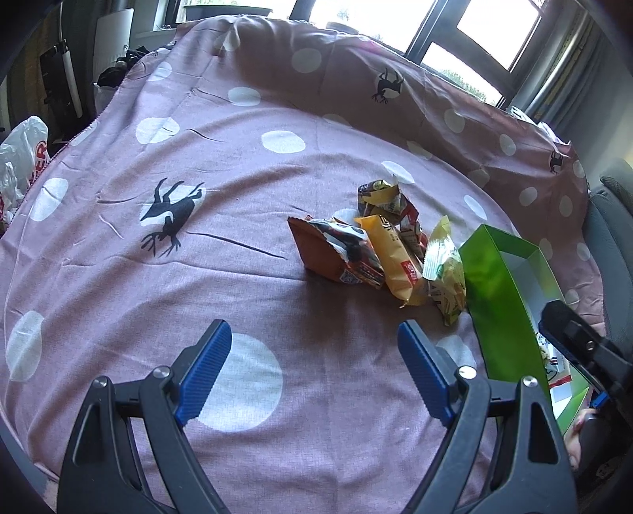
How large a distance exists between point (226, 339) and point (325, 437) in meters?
0.10

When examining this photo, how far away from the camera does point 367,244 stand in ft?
0.56

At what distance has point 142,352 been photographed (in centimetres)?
12.2

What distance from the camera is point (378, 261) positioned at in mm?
167

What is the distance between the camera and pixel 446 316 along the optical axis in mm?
219

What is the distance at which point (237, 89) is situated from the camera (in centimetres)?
36.8

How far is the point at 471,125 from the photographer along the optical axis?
18.66 inches

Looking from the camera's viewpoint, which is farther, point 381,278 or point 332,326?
point 332,326

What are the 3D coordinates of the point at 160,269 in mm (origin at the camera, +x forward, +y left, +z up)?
(160, 122, -8)

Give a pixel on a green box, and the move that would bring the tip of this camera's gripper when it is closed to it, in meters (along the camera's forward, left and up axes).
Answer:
(499, 301), offset (0.069, -0.191, -0.010)

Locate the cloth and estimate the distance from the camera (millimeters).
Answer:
(198, 276), 170 millimeters

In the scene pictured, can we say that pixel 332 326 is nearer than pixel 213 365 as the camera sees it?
No

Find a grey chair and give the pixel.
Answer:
[613, 221]

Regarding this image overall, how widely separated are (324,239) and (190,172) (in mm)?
179

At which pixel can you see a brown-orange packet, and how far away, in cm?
(336, 253), 16.4 cm

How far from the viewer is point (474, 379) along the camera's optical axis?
0.06m

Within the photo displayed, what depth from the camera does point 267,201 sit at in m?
0.24

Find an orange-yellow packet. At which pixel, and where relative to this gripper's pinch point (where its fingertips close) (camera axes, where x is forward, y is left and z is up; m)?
[396,260], offset (0.053, -0.062, 0.033)

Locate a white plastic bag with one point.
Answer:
(19, 157)

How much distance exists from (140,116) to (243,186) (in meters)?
0.22

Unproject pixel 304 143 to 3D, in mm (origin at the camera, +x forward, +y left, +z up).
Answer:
(337, 20, 174)

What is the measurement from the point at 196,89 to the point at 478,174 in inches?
25.97

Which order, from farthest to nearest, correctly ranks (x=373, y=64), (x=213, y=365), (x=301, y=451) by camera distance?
(x=373, y=64)
(x=301, y=451)
(x=213, y=365)
